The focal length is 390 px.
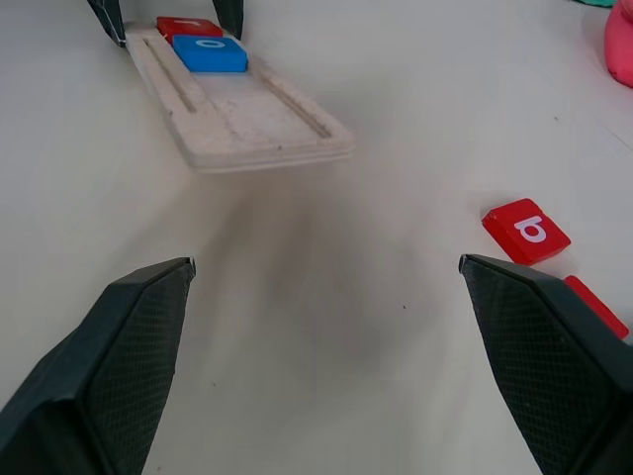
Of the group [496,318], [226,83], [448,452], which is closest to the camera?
[496,318]

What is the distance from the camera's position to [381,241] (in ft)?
0.566

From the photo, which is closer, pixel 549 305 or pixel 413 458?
pixel 549 305

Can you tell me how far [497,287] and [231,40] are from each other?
20.2 cm

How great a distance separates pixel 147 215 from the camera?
0.532 feet

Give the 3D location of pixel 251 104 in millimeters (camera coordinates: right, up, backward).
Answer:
(-26, 59, -172)

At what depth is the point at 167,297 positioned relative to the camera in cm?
8.5

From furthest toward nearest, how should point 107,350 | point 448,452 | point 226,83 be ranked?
point 226,83, point 448,452, point 107,350

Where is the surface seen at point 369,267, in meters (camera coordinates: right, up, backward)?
(0.024, -0.013, -0.163)

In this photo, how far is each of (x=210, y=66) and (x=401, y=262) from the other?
0.138 meters

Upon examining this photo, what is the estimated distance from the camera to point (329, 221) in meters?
0.175

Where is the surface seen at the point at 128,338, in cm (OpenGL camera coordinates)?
(-3.1, -1.7, -6.6)

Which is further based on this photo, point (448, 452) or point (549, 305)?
point (448, 452)

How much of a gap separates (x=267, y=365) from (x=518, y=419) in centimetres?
7.8

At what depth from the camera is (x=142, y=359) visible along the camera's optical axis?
7.1 centimetres

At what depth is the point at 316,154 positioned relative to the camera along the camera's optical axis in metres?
0.149

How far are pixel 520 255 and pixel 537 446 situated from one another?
0.411ft

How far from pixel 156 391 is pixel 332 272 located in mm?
92

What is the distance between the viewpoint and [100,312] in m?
0.067

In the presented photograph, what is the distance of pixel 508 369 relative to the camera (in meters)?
0.080

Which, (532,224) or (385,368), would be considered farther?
(532,224)

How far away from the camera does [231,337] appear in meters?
0.135

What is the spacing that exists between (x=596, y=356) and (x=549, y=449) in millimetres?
21
